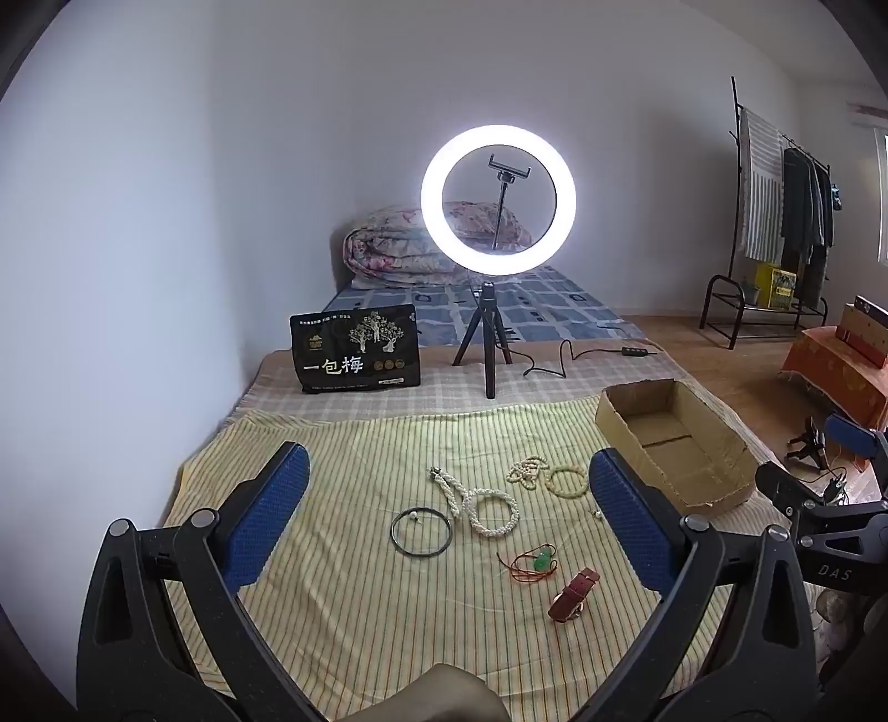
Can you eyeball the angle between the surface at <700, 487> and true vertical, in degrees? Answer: 87
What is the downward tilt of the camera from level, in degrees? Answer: 26
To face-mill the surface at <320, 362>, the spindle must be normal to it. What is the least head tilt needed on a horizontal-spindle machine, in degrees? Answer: 18
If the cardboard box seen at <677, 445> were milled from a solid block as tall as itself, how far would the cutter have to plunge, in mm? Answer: 56
